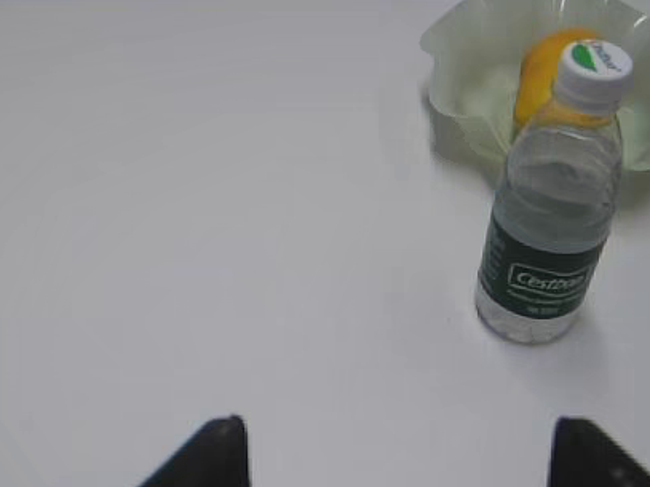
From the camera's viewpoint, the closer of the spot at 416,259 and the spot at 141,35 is the spot at 416,259.
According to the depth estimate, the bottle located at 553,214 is 36.6 cm from the camera.
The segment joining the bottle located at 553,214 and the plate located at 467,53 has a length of 25.6 cm.
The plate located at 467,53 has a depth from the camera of 58.7 cm.
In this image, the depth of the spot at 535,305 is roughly 40.7 cm.
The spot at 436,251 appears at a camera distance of 48.2 cm.
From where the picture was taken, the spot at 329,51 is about 63.9 cm away.
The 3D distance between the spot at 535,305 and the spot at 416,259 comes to 9.3 cm.
